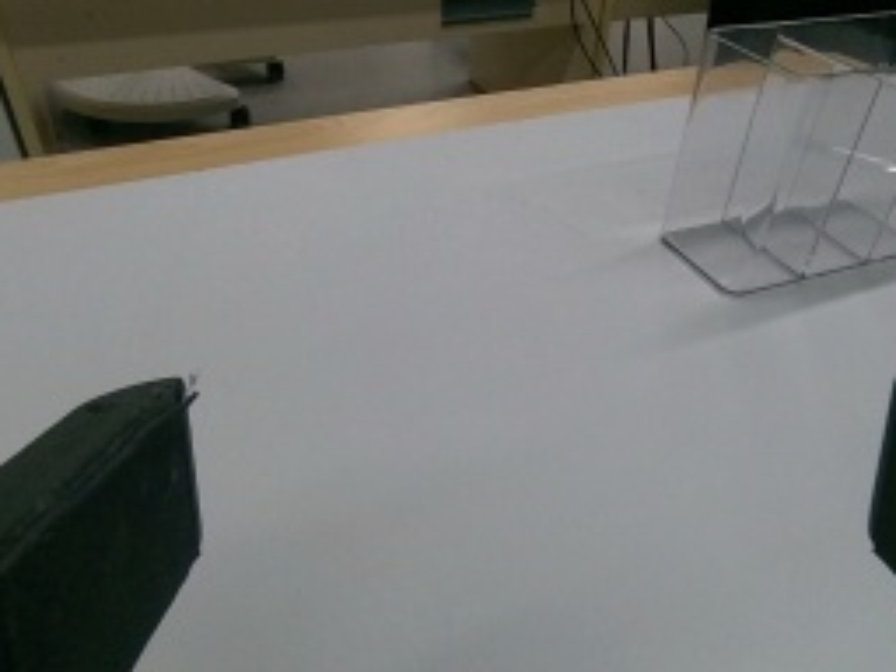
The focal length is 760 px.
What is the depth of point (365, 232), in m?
0.373
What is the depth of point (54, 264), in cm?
33.8
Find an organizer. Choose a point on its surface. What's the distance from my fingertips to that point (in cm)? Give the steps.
Where the fingertips would meet: at (525, 407), depth ≈ 11.2 cm
Organizer: at (824, 155), depth ≈ 30.4 cm
Ahead = object depth - fingertip depth = 30.4 - 11.2 = 19.2 cm
Right of the fingertips ≈ 13.9 cm
Down from the fingertips ≈ -9.0 cm
Distance = sqrt(ahead^2 + right^2 + down^2) = sqrt(19.2^2 + 13.9^2 + (-9.0)^2) = 25.4 cm
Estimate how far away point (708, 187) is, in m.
0.334
